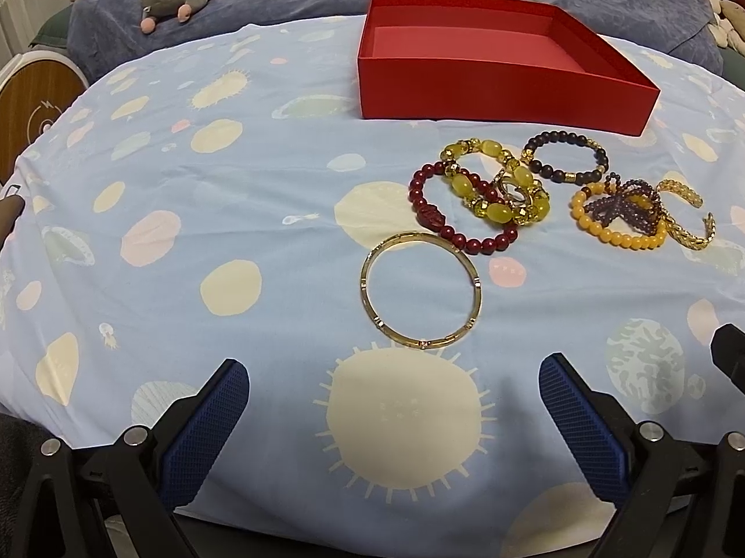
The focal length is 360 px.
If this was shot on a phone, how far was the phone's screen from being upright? Approx. 57°
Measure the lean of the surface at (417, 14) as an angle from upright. Approx. 4°
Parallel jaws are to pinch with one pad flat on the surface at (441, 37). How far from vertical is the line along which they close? Approx. 1°
